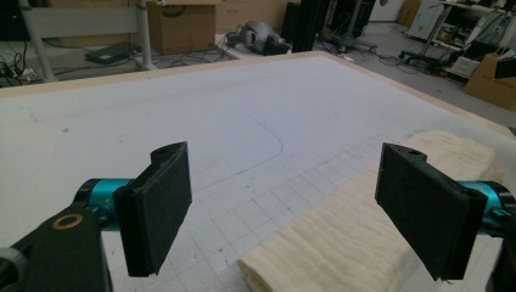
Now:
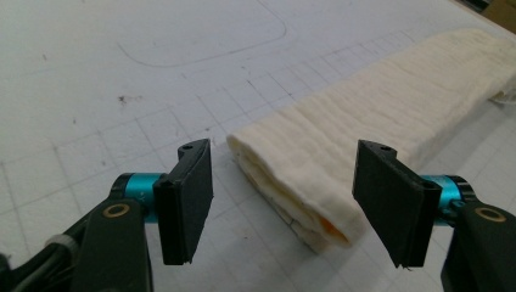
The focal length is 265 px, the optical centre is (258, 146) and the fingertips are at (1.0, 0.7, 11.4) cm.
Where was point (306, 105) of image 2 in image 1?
[301, 224]
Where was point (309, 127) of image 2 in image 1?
[305, 245]
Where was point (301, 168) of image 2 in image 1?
[300, 287]
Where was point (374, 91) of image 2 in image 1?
[358, 204]
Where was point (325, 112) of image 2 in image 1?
[318, 229]
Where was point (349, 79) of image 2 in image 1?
[337, 194]
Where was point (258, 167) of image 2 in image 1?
[264, 287]
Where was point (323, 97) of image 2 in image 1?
[316, 215]
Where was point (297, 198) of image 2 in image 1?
out of view
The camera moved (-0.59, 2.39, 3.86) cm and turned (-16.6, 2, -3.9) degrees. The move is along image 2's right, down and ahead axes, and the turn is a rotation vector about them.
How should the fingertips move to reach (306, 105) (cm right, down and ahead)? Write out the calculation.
Same point in image 1: (301, 224)
Lens distortion: small
Corrected for the turn = (301, 224) rotated by (16.6, -2, 3.9) degrees = (287, 147)
Disparity in y = 147 - 105 = 42 px
Pixels from centre = 147 - 146 = 1 px
Depth = (focal length · move down - pixels from centre · move ahead) / disparity = (265 · 2.39 - 1 · 3.86) / 42 = (633.35 - 3.86) / 42 = 629.49 / 42 = 15.0 cm
Right of the camera = (x - centre x) · depth / focal length = (306 - 258) · 15.0 / 265 = 2.7 cm
Down from the camera = (y - centre y) · depth / focal length = (105 - 146) · 15.0 / 265 = -2.3 cm
From the fingertips = (right, down, depth) - fingertips = (2.7, -2.3, 15.0) - (1.0, 0.7, 11.4) = (1.7, -3.0, 3.6) cm
Would closing now pinch that exact spot? no
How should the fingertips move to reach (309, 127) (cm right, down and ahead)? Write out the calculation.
Same point in image 1: (305, 245)
Lens distortion: small
Corrected for the turn = (305, 245) rotated by (16.6, -2, 3.9) degrees = (289, 166)
Disparity in y = 166 - 127 = 39 px
Pixels from centre = 166 - 146 = 20 px
Depth = (focal length · move down - pixels from centre · move ahead) / disparity = (265 · 2.39 - 20 · 3.86) / 39 = (633.35 - 77.2) / 39 = 556.15 / 39 = 14.3 cm
Right of the camera = (x - centre x) · depth / focal length = (309 - 258) · 14.3 / 265 = 2.8 cm
Down from the camera = (y - centre y) · depth / focal length = (127 - 146) · 14.3 / 265 = -1.0 cm
From the fingertips = (right, down, depth) - fingertips = (2.8, -1.0, 14.3) - (1.0, 0.7, 11.4) = (1.8, -1.7, 2.9) cm
Would closing now pinch that exact spot? no
